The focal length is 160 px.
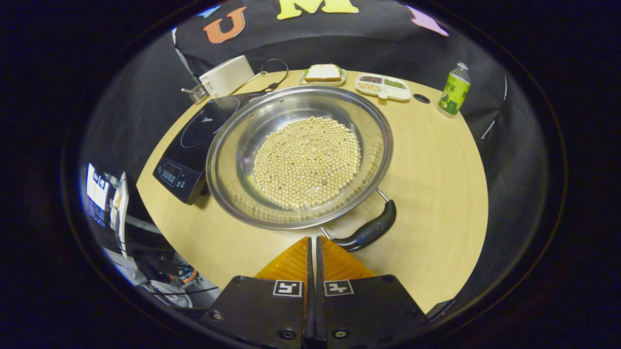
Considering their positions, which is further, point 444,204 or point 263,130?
point 263,130

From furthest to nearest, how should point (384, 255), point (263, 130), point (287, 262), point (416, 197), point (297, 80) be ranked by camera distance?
point (297, 80)
point (263, 130)
point (416, 197)
point (384, 255)
point (287, 262)

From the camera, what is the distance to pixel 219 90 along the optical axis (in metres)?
0.43

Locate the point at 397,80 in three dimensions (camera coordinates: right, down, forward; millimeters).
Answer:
(288, -371, 362)

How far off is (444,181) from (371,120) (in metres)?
0.18

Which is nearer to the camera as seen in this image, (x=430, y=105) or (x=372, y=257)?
(x=372, y=257)

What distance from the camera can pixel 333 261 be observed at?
98 millimetres

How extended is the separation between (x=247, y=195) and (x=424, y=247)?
10.59 inches

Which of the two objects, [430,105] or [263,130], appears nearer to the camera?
[263,130]

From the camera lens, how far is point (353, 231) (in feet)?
0.63

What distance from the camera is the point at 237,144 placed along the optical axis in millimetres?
234

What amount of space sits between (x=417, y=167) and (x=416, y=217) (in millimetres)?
101

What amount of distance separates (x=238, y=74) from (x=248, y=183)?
2.001 ft

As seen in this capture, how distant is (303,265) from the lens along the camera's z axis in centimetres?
9.2

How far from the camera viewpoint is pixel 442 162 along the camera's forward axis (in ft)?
0.71

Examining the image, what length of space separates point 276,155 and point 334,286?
21.9cm

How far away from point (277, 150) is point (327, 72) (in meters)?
0.37

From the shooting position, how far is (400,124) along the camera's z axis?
11.11 inches

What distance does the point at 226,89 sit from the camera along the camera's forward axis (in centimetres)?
45.0

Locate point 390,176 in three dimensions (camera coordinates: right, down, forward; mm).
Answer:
(127, -4, 227)

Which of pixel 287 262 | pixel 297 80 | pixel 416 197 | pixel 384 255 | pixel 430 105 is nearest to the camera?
pixel 287 262

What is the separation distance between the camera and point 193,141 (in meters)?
0.27

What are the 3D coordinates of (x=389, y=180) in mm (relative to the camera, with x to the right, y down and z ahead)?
(123, 4, 224)
